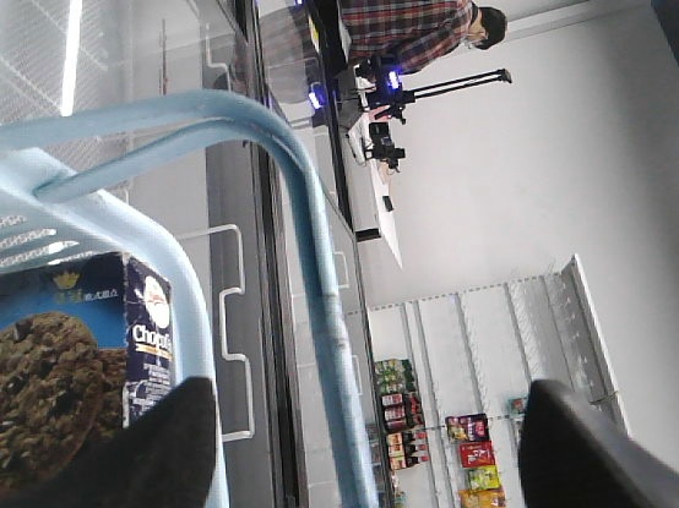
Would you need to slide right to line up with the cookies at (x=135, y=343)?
no
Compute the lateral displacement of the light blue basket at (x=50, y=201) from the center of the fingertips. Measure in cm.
12.3 cm to the left
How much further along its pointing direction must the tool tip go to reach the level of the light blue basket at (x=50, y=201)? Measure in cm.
12.7 cm
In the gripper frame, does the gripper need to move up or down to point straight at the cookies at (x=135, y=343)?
down
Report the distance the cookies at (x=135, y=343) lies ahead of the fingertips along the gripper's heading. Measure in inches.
4.6 in
